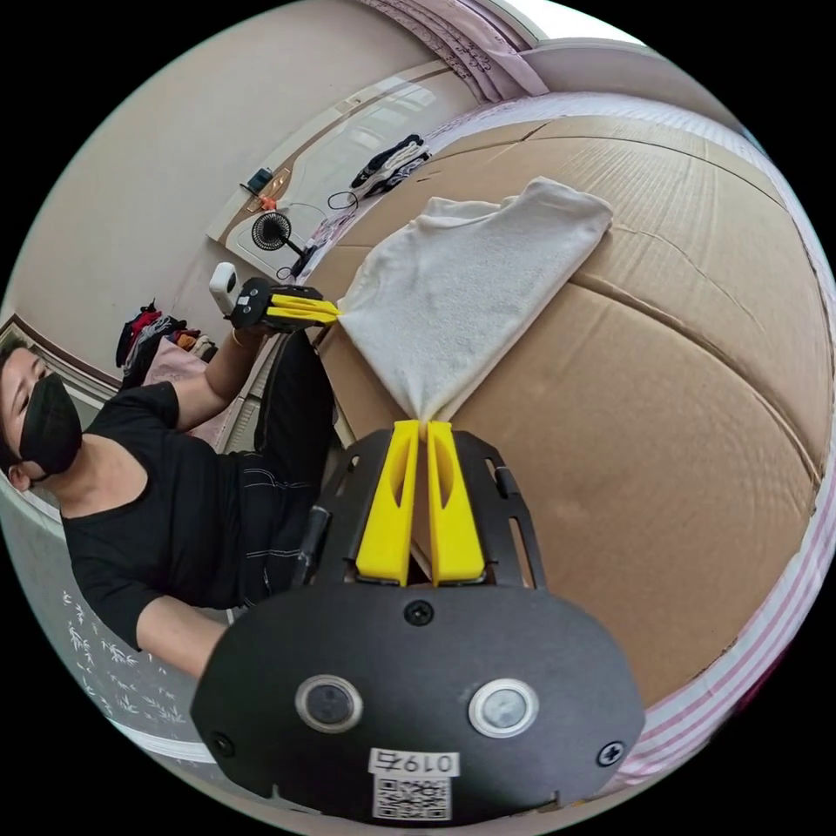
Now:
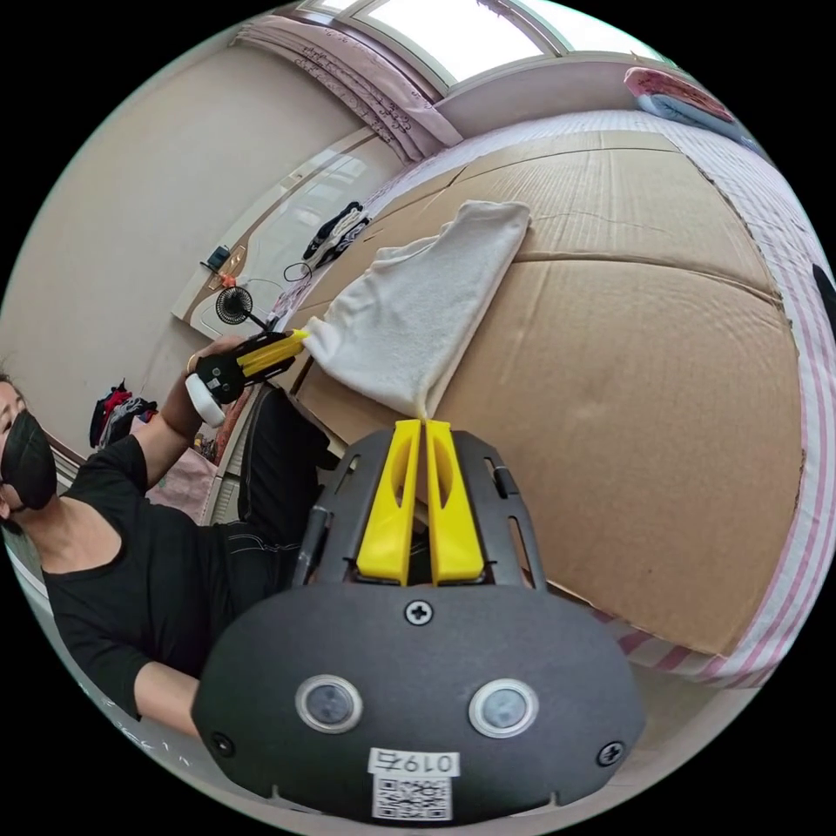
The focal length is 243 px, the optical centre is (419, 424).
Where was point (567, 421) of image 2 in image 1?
[544, 511]
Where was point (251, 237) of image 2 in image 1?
[297, 159]
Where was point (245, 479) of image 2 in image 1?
[263, 412]
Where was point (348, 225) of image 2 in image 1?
[405, 158]
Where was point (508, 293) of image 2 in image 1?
[548, 326]
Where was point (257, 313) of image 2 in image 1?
[295, 240]
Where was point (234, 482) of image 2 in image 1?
[255, 403]
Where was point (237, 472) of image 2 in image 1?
[259, 395]
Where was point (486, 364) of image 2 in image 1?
[496, 410]
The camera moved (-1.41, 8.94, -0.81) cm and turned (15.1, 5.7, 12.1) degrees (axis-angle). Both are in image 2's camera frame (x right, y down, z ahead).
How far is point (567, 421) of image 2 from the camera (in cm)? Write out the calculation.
Match in image 1: (544, 511)
Lens distortion: too large to triangulate
Depth ≈ 15.9 cm
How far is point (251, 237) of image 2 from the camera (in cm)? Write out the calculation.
Match in image 1: (297, 159)
Lens distortion: too large to triangulate
Depth ≈ 113.0 cm
